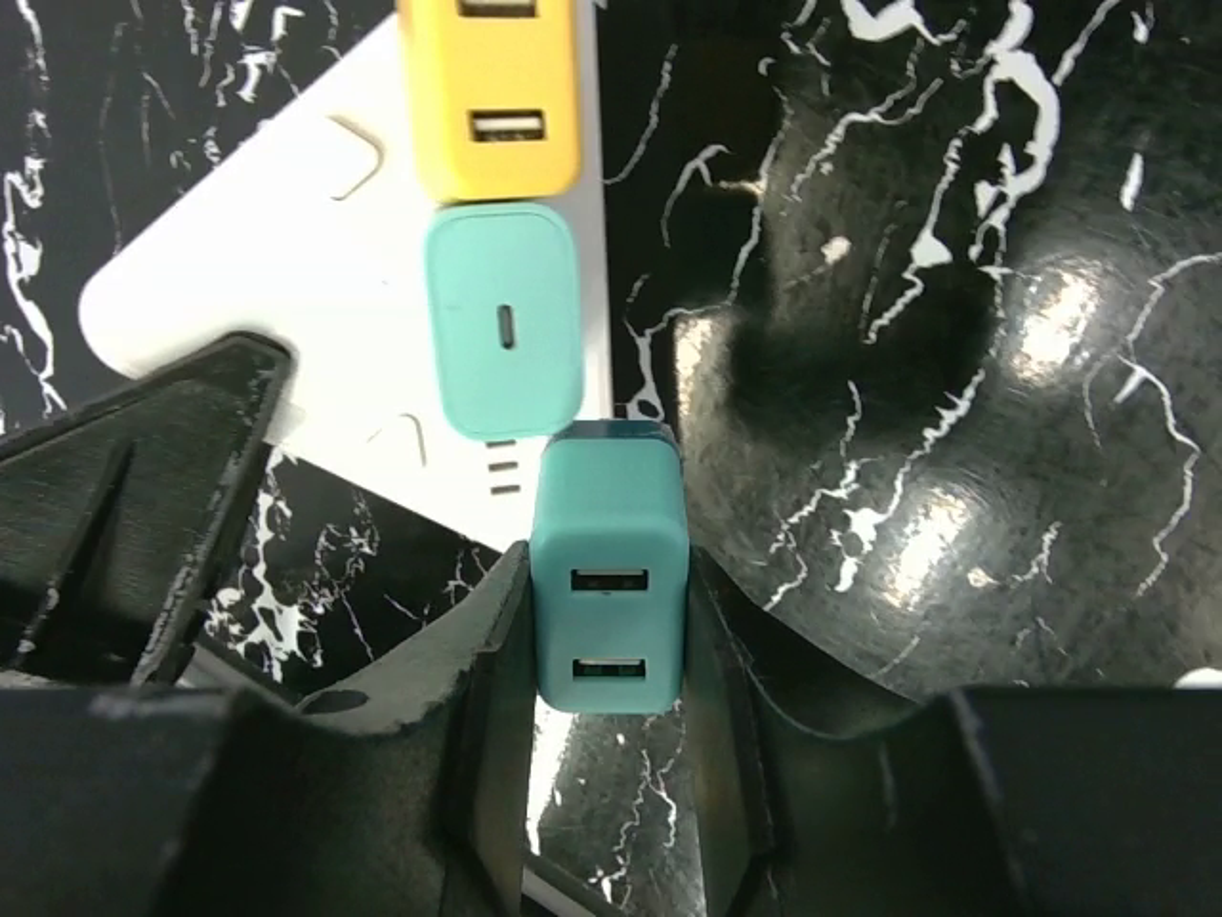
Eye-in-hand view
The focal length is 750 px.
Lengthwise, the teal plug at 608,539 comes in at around 0.055 m.
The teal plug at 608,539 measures 0.026 m across.
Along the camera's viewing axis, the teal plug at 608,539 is 0.122 m out.
